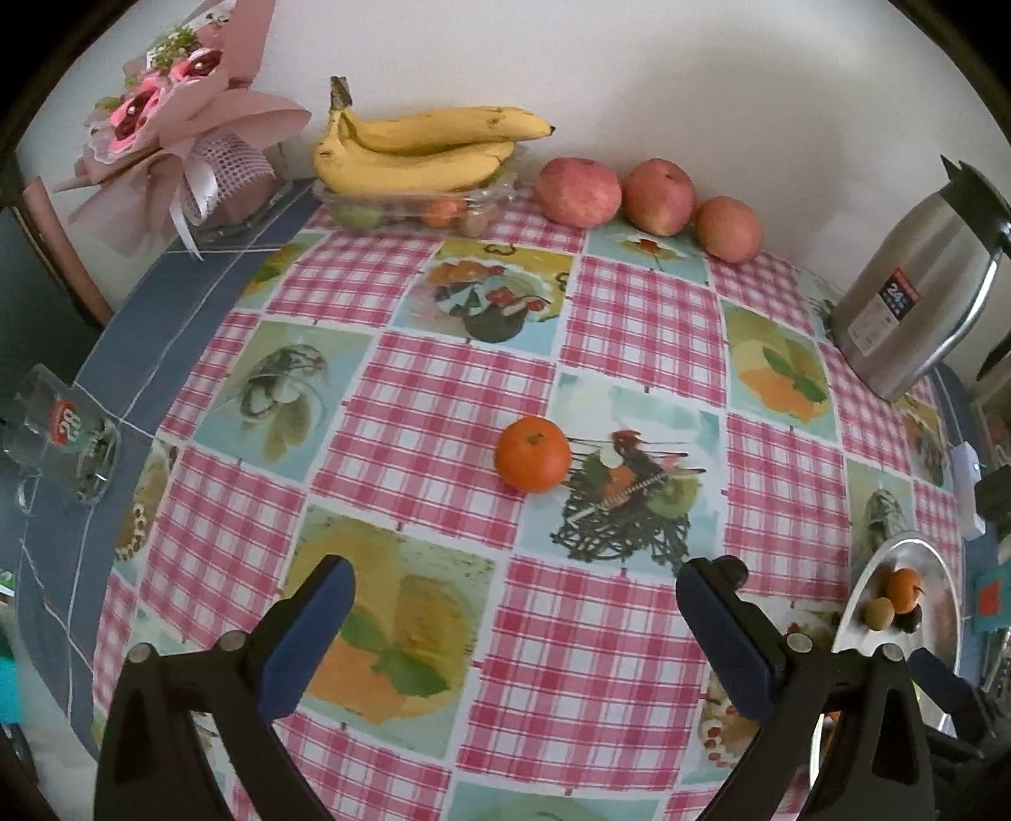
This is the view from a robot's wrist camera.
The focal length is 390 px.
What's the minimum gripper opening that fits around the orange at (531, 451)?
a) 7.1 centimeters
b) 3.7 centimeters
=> b
